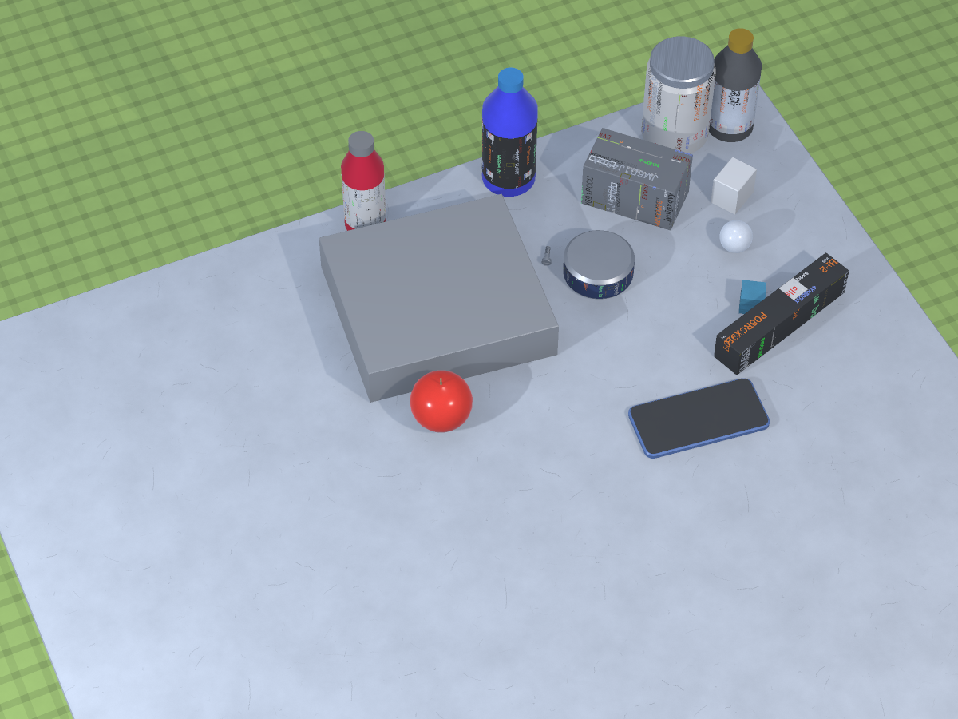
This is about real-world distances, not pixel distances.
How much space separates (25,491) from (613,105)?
1580mm

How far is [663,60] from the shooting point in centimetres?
284.5

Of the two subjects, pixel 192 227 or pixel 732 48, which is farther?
pixel 192 227

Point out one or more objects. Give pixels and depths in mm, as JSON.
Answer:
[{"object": "bottle", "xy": [735, 88], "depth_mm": 2871}]

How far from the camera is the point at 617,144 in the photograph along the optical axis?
2851 mm

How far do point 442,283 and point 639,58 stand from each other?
133.9 cm

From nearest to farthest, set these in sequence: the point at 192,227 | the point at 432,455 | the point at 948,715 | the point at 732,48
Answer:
1. the point at 948,715
2. the point at 432,455
3. the point at 732,48
4. the point at 192,227

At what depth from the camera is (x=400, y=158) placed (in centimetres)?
383.0

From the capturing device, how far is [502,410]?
269.6cm

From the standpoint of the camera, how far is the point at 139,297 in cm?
279.5

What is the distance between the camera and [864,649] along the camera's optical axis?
2.51m

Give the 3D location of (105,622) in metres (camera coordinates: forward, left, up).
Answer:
(2.524, 0.403, -0.284)

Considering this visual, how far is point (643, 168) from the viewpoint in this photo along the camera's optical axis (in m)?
2.83

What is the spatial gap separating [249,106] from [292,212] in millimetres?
246

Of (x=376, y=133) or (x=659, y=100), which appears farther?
(x=376, y=133)

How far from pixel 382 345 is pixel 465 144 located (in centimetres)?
122.0

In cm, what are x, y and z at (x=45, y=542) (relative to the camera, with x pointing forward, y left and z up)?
(258.5, 47.9, -20.3)

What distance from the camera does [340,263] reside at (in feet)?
9.04
